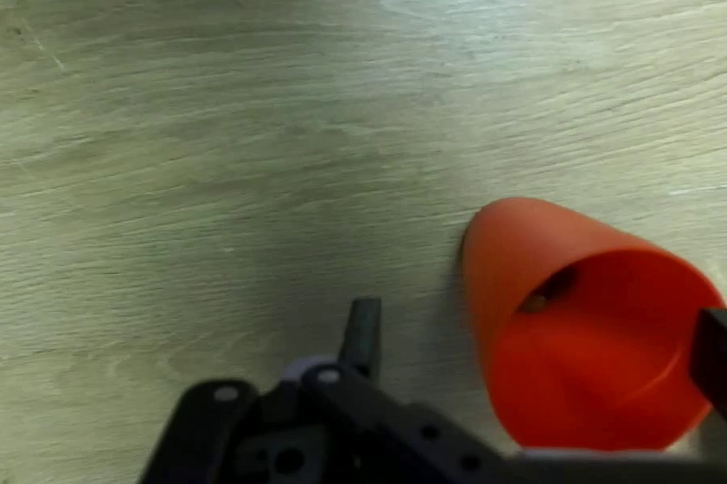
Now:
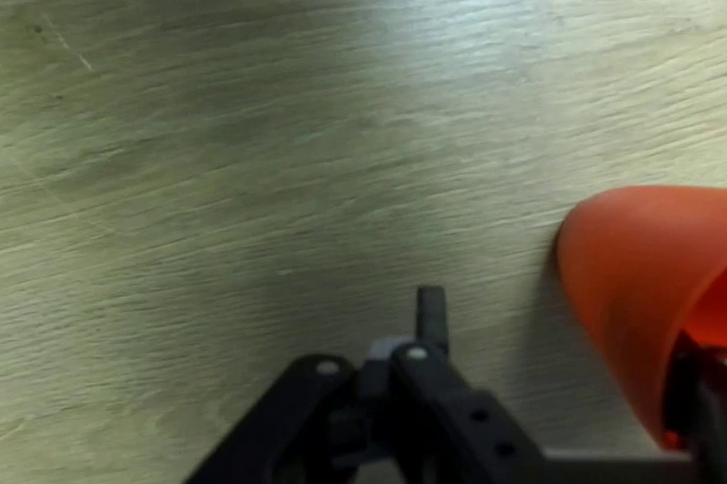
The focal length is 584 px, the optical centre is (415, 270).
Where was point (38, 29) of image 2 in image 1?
[17, 30]
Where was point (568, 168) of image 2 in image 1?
[472, 178]
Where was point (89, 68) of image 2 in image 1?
[62, 68]
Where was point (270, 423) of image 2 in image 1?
on the gripper
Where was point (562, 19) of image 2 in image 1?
[472, 54]
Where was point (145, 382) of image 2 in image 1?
[106, 334]
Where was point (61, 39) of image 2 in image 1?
[38, 41]
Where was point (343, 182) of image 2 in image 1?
[280, 178]
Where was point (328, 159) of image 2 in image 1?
[268, 158]
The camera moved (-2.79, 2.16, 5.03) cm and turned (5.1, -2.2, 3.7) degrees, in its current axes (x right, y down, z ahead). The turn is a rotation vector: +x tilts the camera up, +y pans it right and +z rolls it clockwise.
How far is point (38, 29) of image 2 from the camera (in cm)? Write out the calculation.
In image 1: (17, 30)
Lens distortion: small
Corrected for the turn = (17, 30) rotated by (-5.1, 2.2, -3.7) degrees = (48, 118)
Parallax in y = 118 - 29 = 89 px
Pixels from centre = 118 - 270 = -152 px
Depth = (focal length * move down - pixels from centre * move ahead) / parallax = (584 * 2.16 - (-152) * 5.03) / 89 = (1261.44 - (-764.56)) / 89 = 2026 / 89 = 22.8 cm
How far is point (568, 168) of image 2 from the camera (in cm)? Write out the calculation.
In image 1: (472, 178)
Lens distortion: small
Corrected for the turn = (472, 178) rotated by (-5.1, 2.2, -3.7) degrees = (490, 226)
Parallax in x = 490 - 568 = -78 px
Pixels from centre = 490 - 415 = 75 px
Depth = (focal length * move right - pixels from centre * move ahead) / parallax = (584 * (-2.79) - 75 * 5.03) / (-78) = (-1629.36 - 377.25) / (-78) = -2006.61 / (-78) = 25.7 cm
